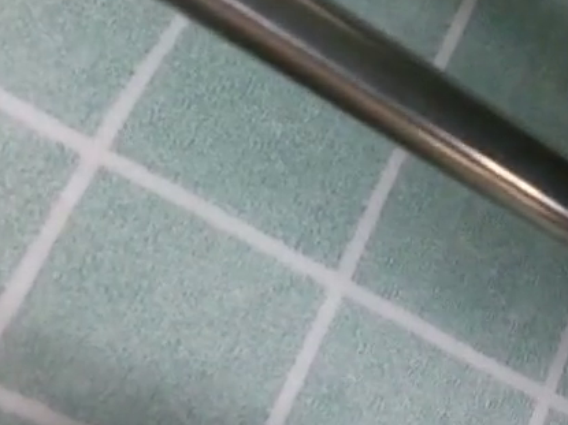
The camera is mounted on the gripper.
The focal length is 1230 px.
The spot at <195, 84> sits 21.2 cm from the camera.
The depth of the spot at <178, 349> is 20.8 cm.
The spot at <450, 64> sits 23.0 cm from the camera.
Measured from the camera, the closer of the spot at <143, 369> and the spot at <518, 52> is the spot at <143, 369>.
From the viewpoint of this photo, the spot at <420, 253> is 22.6 cm away.
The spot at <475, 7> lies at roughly 23.4 cm from the camera.
